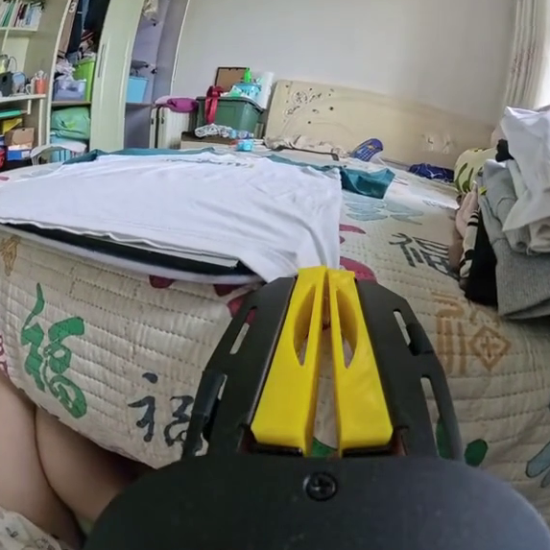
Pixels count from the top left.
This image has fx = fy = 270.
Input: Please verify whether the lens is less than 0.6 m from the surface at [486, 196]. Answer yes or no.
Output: yes
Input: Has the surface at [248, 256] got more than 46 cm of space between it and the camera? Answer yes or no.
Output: no
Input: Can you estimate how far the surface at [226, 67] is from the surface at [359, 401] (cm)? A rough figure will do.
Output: 345 cm
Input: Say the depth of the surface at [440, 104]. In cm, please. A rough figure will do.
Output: 207 cm
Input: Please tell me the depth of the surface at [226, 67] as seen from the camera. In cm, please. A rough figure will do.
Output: 254 cm
